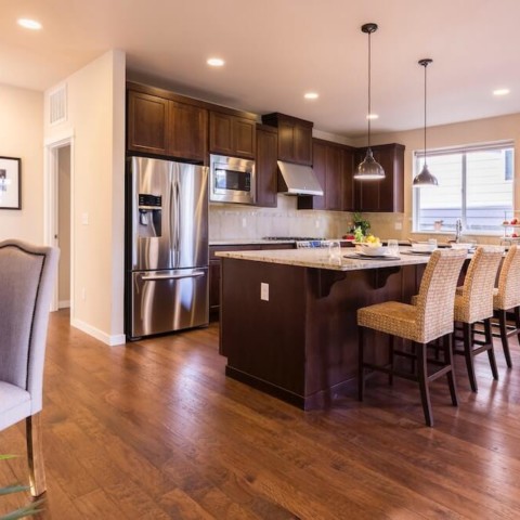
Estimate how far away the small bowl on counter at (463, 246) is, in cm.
427.3
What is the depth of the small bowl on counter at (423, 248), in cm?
380.3
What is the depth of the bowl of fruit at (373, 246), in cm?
286.3
